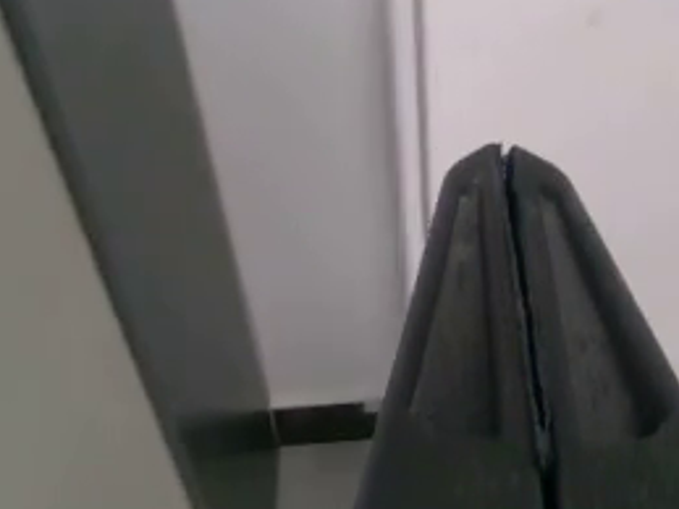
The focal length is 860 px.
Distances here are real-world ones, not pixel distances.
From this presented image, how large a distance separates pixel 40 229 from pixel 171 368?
17.3 cm

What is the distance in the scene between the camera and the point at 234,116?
2.600ft

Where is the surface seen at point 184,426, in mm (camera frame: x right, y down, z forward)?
(-113, 127, 663)

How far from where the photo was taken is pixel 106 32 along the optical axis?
0.54 metres

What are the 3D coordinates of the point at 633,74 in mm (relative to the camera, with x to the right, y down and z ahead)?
(157, -96, 442)

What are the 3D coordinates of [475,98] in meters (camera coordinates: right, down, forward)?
(0.074, -0.084, 0.452)

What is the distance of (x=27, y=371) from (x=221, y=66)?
312 mm

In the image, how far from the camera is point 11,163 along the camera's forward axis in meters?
0.47

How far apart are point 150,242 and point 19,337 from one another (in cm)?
10.3

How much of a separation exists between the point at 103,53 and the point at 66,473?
0.32m

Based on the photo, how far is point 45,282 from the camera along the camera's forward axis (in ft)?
1.75

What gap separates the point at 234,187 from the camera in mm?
847

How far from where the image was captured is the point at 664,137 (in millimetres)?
468

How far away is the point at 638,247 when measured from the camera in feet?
1.72

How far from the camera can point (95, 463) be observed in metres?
0.66

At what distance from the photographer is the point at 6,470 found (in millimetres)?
662
